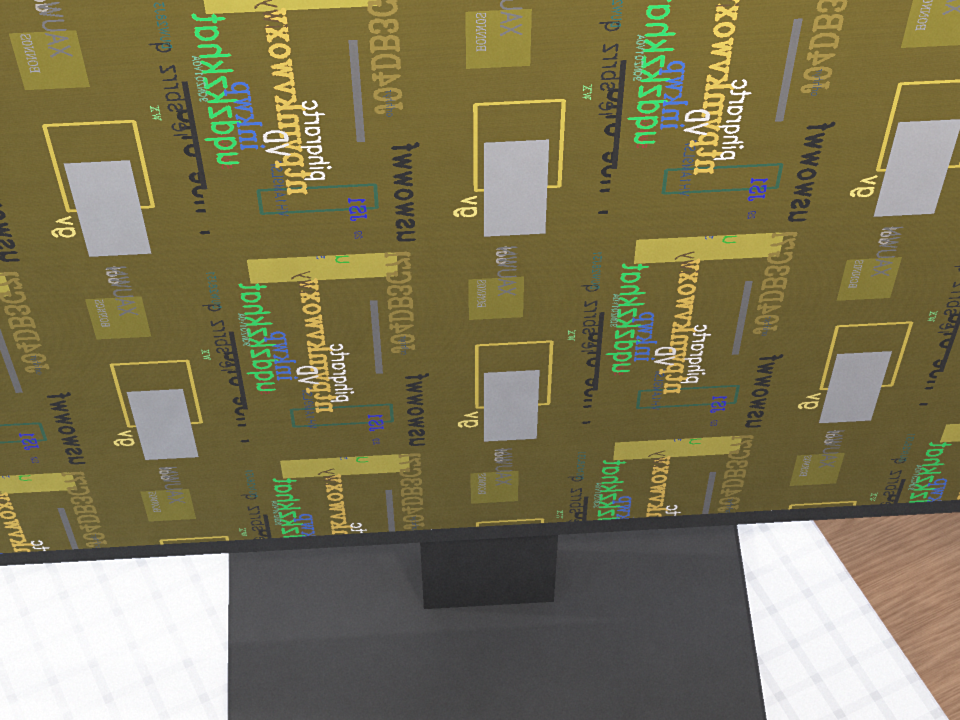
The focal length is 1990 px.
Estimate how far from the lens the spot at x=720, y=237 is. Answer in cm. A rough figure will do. 62
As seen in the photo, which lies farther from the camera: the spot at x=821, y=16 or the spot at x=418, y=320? spot at x=418, y=320
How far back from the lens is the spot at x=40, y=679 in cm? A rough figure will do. 83
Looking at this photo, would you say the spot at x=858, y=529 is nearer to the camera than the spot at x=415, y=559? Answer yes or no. No
